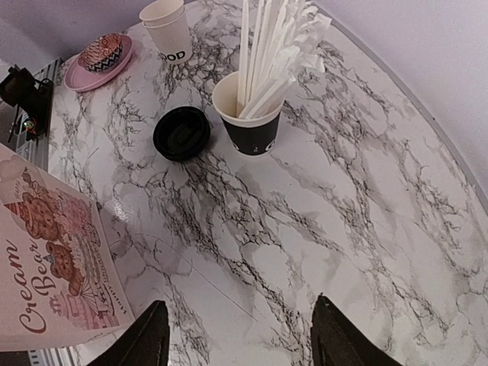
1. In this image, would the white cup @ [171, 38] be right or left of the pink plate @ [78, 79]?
right
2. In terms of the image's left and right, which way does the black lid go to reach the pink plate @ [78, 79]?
left
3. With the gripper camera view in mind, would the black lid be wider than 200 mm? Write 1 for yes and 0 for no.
0
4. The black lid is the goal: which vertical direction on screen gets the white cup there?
down
